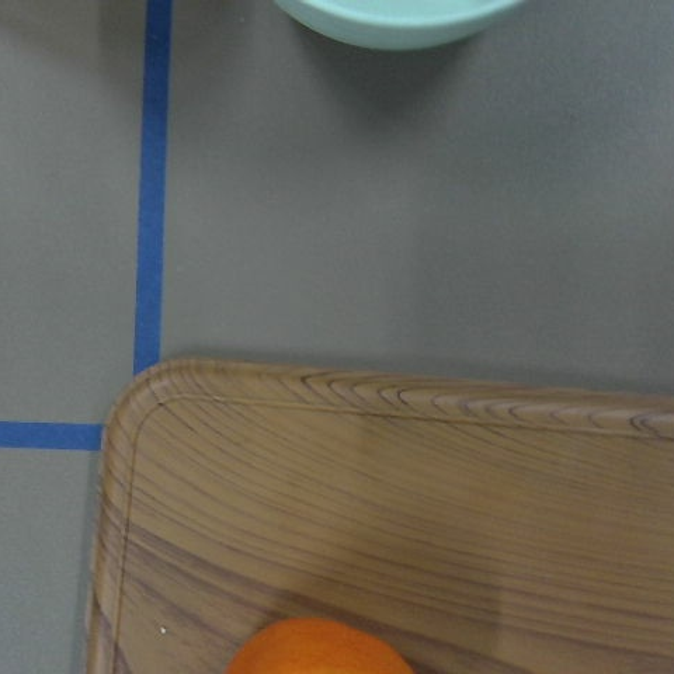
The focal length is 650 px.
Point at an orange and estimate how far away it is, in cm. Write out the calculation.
Position in the image: (296, 645)
Edge pixels: (242, 645), (391, 645)
Apparent span = 391 − 242 = 149 px
True span ≈ 4.8 cm
Distance from the camera = focal length × true span ÷ apparent span = 650 × 4.8 ÷ 149 = 20.9 cm
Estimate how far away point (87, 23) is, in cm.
25.7
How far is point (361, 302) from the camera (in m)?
0.246
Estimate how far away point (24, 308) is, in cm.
25.3
